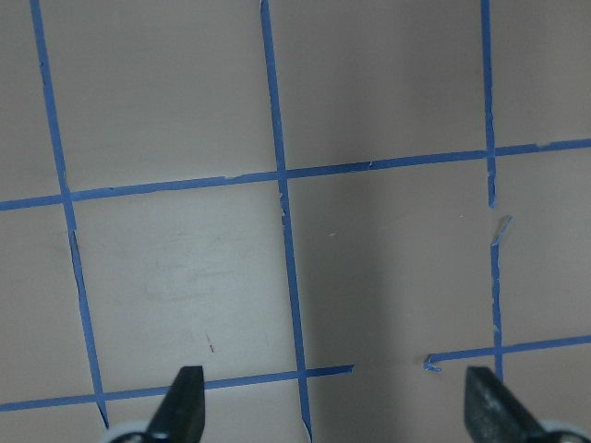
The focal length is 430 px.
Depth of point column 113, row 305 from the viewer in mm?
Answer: I'd estimate 498 mm.
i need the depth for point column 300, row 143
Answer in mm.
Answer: That's 484 mm.
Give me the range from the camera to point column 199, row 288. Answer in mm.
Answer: Approximately 500 mm.
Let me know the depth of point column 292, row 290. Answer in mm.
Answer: It's roughly 506 mm from the lens.
